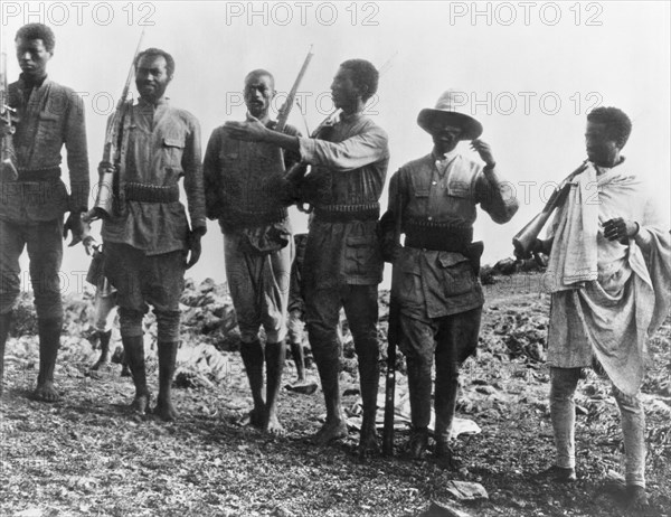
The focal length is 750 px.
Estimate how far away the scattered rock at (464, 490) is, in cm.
382.4
